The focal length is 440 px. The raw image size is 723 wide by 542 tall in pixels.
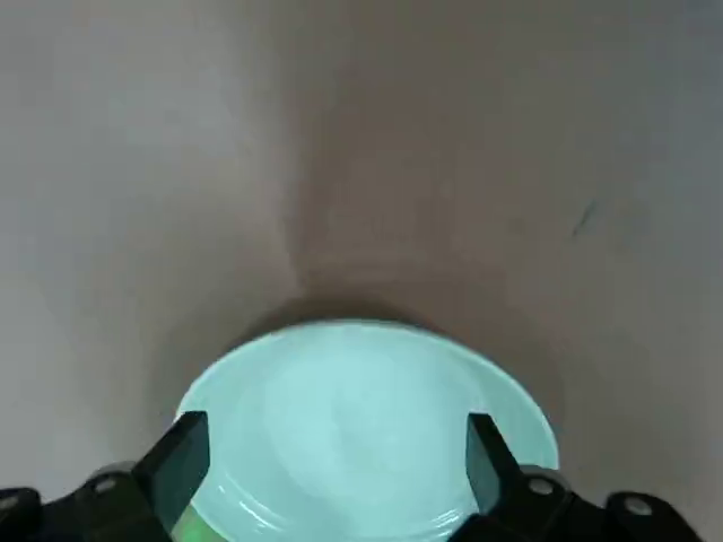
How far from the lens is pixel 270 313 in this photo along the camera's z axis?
20.7cm

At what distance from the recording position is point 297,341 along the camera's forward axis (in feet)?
0.668

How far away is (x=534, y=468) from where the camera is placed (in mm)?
105

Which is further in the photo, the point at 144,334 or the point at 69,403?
the point at 69,403

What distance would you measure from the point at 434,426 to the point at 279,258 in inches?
4.66

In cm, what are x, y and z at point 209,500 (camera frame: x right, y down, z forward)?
(-8.6, 12.5, 24.2)

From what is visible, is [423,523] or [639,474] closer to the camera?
[639,474]

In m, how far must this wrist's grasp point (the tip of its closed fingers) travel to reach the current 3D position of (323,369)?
0.060

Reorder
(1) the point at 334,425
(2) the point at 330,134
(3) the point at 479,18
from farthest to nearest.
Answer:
(1) the point at 334,425
(2) the point at 330,134
(3) the point at 479,18

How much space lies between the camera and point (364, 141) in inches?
6.59

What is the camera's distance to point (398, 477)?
248 millimetres

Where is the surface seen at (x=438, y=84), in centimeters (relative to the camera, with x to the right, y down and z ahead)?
(2.7, -6.9, 15.6)

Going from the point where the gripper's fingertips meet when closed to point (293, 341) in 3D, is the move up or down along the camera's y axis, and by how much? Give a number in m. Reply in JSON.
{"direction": "up", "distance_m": 0.021}

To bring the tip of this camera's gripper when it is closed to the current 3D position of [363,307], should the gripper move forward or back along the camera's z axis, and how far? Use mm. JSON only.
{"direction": "forward", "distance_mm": 46}

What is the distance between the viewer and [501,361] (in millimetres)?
210

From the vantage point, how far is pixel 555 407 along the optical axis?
0.220 metres

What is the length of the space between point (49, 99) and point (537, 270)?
206 millimetres

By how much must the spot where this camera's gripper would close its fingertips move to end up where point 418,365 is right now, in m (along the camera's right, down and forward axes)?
(0.034, -0.009, 0.053)

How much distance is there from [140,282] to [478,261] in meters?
0.155

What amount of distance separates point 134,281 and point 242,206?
0.224ft

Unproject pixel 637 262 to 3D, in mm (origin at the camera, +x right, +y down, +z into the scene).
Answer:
(114, -6, 181)

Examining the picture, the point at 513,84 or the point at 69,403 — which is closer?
the point at 513,84

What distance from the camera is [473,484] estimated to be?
13.0cm

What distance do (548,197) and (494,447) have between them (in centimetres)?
10.3

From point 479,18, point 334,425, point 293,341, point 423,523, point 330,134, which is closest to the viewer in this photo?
point 479,18

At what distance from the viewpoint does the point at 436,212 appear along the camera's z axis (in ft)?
0.584

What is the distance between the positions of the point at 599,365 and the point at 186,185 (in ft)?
0.664
